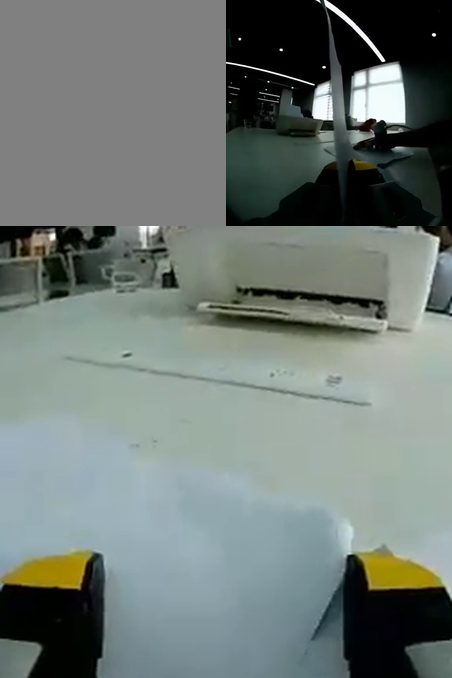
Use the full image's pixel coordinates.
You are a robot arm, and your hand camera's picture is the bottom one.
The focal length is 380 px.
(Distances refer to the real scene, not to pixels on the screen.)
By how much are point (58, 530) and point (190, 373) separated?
20.4 centimetres

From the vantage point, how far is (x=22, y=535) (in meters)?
0.131

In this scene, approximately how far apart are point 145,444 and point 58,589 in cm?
12.8

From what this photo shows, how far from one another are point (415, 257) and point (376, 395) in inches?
11.38

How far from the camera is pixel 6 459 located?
7.22 inches

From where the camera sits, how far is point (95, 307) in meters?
0.678

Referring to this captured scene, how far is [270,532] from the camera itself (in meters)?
0.146

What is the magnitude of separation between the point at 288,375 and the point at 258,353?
0.236 feet

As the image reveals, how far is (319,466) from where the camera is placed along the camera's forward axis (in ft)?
0.620

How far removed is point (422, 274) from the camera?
425mm

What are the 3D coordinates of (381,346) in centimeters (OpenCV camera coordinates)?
(18.5, -11.9, 40.5)

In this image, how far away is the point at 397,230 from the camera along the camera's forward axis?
39.7 centimetres

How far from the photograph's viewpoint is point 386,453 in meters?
0.197

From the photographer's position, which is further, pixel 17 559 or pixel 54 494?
pixel 54 494

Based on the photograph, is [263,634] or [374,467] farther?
[374,467]

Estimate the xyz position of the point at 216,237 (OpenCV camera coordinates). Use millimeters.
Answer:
(-13, -325, 508)

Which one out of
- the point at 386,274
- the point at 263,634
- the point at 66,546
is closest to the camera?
the point at 263,634
